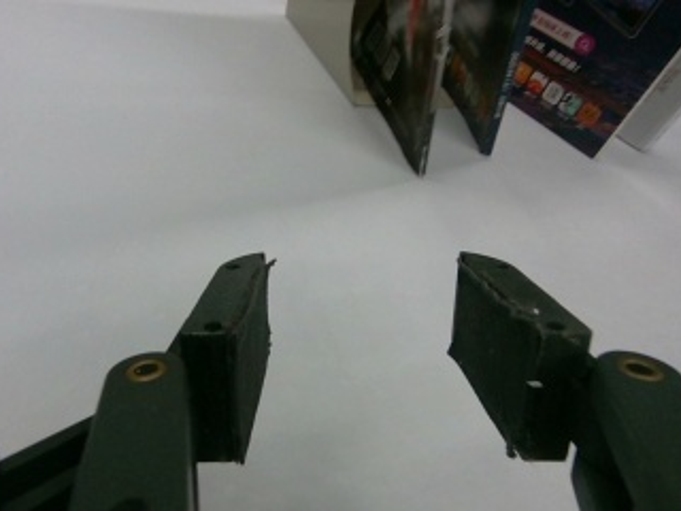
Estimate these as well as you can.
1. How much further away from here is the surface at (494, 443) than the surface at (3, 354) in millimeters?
Approx. 25 millimeters.
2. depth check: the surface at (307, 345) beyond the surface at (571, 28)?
No.
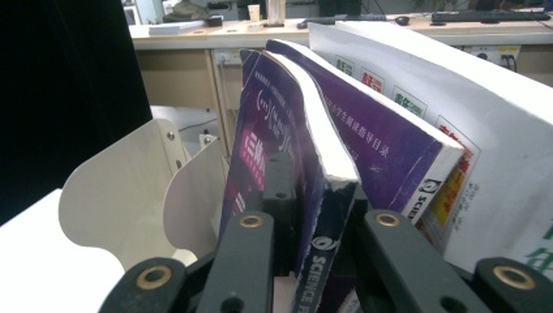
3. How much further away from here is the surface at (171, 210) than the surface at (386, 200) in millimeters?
Approx. 155 millimeters.
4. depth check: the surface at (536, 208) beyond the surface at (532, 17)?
No.
